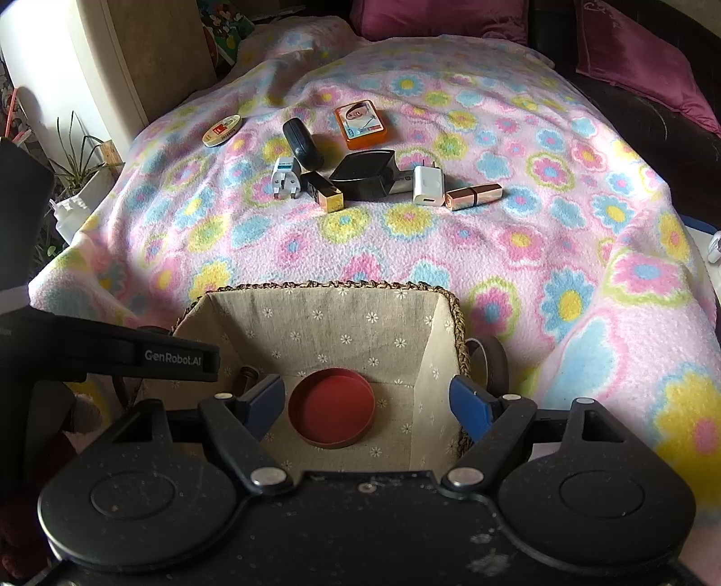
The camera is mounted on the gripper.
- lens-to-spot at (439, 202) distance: 35.0 cm
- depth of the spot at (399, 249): 30.5 cm
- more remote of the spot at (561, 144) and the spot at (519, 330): the spot at (561, 144)
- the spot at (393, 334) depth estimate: 27.6 cm
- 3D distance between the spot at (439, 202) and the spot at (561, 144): 24.0 cm
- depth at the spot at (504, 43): 76.9 cm
